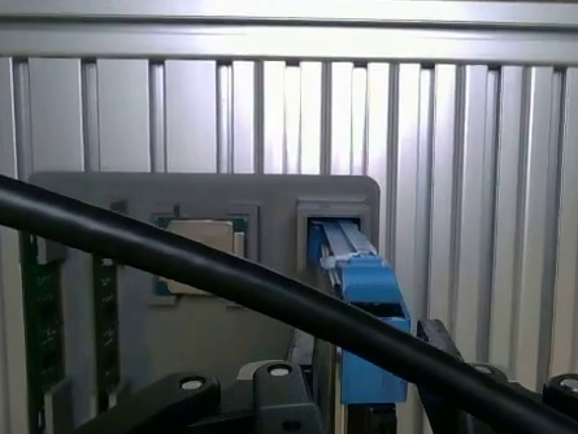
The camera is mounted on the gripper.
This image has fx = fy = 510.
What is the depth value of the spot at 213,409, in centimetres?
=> Somewhere near 10.3 cm.
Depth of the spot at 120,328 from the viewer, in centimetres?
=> 31.4 cm or so.
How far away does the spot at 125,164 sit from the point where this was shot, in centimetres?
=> It's 30.9 cm away.
